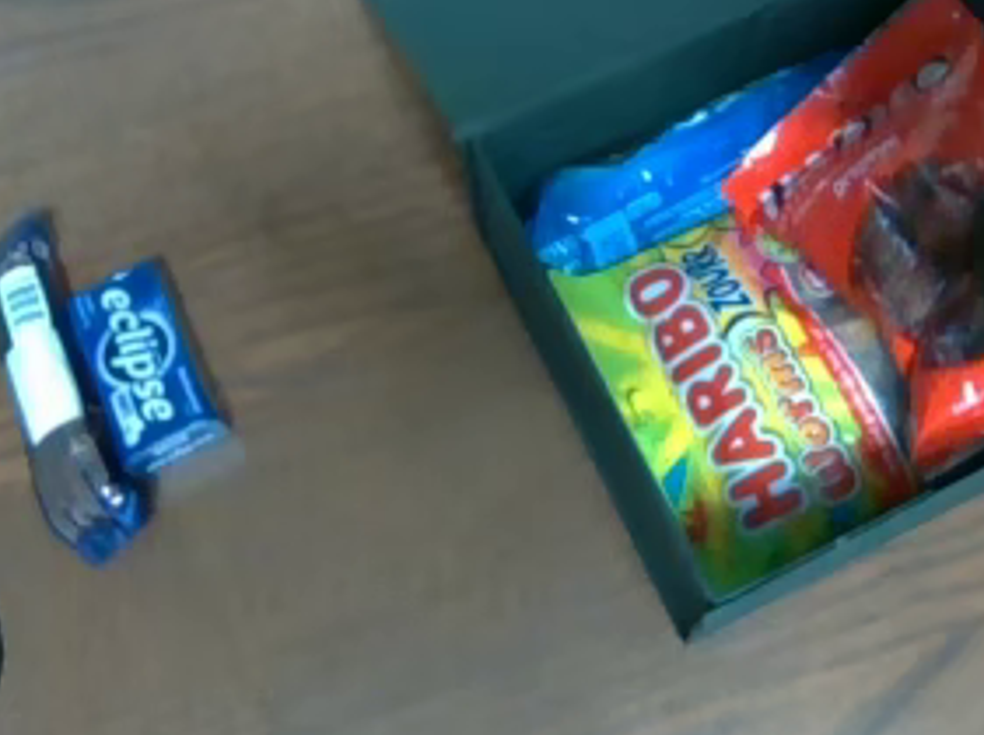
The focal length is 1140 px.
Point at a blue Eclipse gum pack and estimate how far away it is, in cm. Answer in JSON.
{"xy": [166, 425], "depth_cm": 42.7}
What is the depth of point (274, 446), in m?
0.444
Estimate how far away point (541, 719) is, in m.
0.394
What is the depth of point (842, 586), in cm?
40.6
